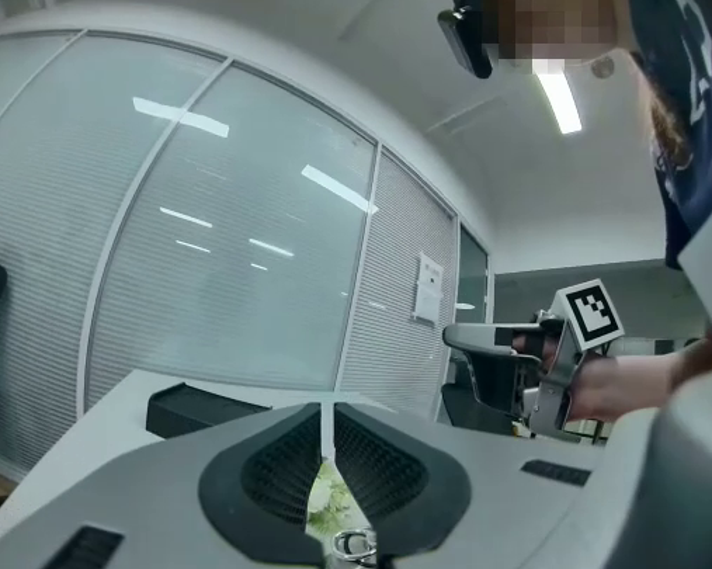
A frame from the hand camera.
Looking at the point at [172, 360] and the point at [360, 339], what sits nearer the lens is the point at [172, 360].
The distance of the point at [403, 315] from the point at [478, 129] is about 259.9 centimeters.
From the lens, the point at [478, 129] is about 221.0 centimeters away.
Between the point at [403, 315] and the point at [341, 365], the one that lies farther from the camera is the point at [403, 315].
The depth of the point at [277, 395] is 71.3 centimeters.
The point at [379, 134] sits 146.1 centimeters from the camera.
